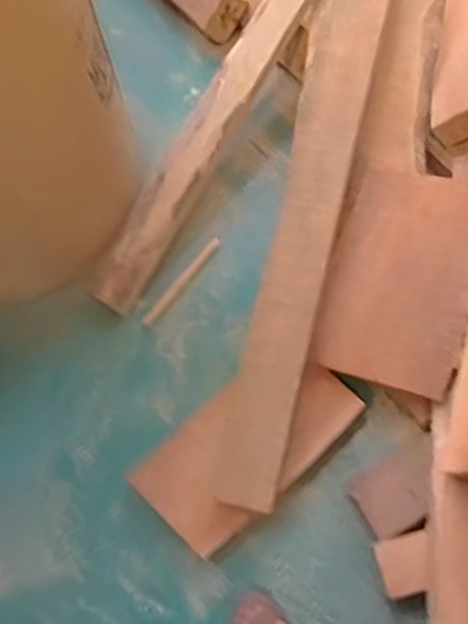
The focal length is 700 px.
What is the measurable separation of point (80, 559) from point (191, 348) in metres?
0.476

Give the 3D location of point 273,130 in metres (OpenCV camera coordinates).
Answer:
(0.098, -0.443, 1.729)

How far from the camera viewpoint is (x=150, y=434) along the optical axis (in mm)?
1469

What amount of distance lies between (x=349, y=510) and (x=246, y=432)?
250mm

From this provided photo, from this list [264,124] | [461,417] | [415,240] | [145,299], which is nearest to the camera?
[461,417]

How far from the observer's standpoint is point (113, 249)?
156.1 centimetres

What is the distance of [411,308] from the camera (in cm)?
135.7

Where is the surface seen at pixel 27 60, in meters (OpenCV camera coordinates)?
(-0.329, -0.401, 1.169)

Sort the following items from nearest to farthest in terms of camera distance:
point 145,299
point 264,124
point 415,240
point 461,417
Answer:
point 461,417, point 415,240, point 145,299, point 264,124

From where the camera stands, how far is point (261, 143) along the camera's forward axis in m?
1.704

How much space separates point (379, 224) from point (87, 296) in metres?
0.648

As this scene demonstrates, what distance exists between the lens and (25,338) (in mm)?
1542

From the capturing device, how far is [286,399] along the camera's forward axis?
1.339 metres

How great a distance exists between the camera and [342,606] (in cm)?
127.4

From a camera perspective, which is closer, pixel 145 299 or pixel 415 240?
pixel 415 240

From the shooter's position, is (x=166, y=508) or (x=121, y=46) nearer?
(x=166, y=508)

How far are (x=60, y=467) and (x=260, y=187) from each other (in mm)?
786

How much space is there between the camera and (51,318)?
1552 mm

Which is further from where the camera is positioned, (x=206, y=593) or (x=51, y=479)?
(x=51, y=479)

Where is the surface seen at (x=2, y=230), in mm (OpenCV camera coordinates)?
(-435, -153, 1363)

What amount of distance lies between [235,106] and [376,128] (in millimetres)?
317

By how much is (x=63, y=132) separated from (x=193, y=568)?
33.77 inches

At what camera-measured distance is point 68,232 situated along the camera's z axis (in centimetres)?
147.0
